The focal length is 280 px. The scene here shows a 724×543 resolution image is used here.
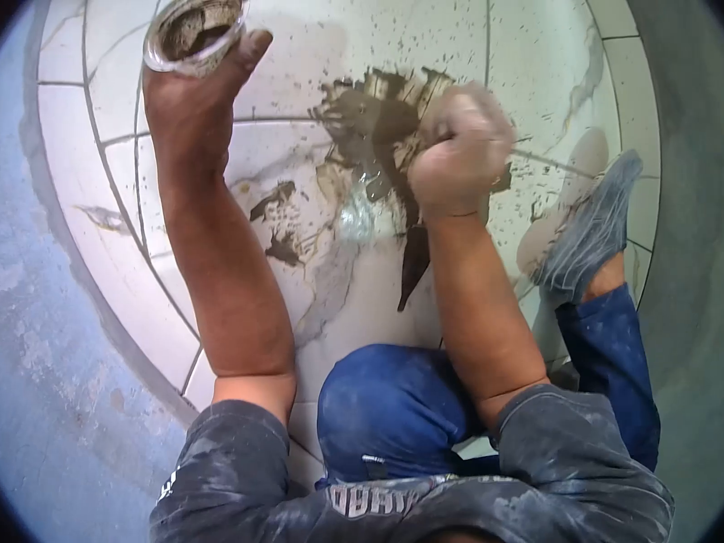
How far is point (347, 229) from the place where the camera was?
0.996ft

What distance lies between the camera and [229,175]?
0.255 meters

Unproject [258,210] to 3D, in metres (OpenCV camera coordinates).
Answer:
(-0.109, -0.064, 0.277)

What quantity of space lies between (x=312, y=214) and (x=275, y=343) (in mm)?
140

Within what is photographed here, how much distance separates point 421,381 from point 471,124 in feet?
0.841

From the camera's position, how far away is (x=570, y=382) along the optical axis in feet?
1.590

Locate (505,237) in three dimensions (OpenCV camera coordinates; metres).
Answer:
(0.196, -0.046, 0.345)

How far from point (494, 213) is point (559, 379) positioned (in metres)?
0.485

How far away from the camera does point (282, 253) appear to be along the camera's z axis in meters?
0.303

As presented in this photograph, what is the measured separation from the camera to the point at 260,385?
0.834 ft

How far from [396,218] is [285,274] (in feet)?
0.466

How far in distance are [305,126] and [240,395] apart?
27.0 cm

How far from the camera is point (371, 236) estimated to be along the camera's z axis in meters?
0.312

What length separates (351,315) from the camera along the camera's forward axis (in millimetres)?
353

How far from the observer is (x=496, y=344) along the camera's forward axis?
23.5 centimetres

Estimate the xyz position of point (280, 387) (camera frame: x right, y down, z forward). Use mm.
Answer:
(-87, 122, 269)

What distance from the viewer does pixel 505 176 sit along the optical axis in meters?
0.308
